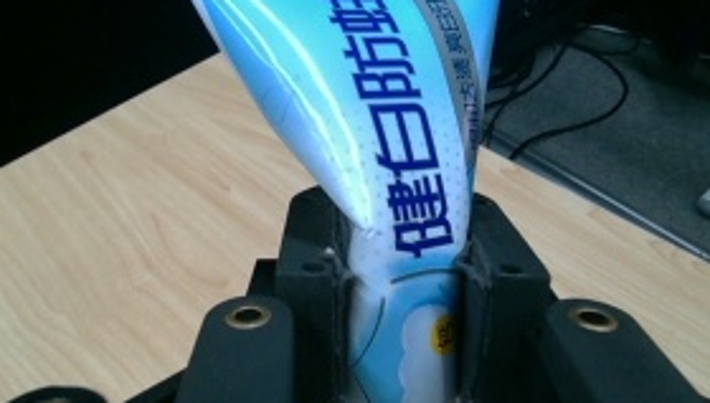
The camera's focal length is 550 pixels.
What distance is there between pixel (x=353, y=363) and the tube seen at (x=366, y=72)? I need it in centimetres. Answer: Around 4.5 cm
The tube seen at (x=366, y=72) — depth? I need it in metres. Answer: Around 0.086 m
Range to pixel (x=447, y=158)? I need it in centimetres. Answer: Around 8.7 cm
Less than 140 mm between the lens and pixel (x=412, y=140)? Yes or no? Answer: Yes
